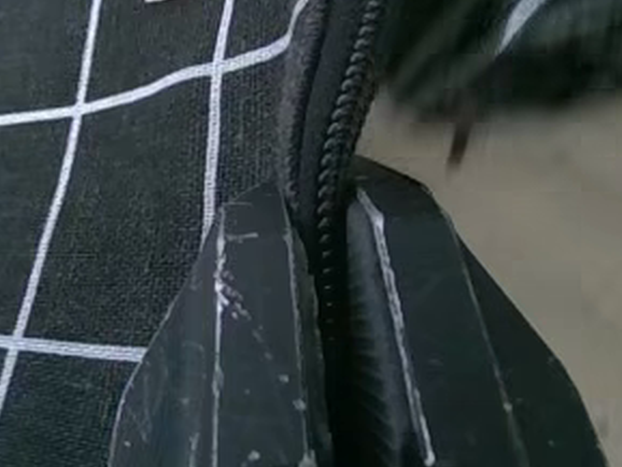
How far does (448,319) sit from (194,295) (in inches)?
0.79

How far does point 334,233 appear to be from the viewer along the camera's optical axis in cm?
7.8

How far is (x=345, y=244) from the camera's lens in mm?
77

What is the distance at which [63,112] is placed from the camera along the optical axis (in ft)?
0.449

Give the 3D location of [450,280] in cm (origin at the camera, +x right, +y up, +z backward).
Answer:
(1.1, -0.4, -6.9)

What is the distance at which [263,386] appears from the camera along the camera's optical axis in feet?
0.201

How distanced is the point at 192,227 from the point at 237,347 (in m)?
0.046

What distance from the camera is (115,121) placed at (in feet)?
0.416

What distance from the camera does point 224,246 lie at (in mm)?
72

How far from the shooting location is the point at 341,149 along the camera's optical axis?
8.1 centimetres

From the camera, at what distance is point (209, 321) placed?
65 millimetres

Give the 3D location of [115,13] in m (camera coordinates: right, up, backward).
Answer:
(-0.033, 0.037, -0.137)

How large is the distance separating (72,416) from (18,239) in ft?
0.109

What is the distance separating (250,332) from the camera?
6.4 cm

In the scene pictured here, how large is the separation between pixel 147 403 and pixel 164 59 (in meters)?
0.070

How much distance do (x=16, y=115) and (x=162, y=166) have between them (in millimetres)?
45

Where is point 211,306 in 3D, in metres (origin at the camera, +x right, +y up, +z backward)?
(-0.008, -0.006, -0.066)
